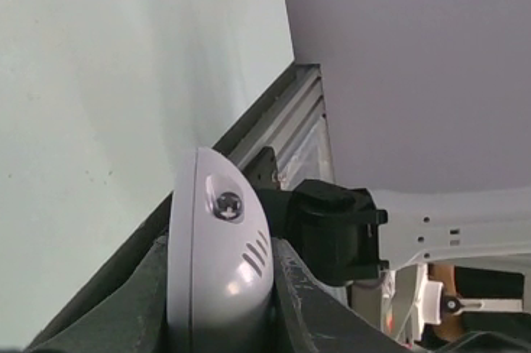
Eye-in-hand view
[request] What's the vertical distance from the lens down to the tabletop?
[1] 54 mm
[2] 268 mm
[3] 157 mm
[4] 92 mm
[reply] [2] 268 mm
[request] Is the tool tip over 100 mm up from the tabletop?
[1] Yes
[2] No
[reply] [1] Yes
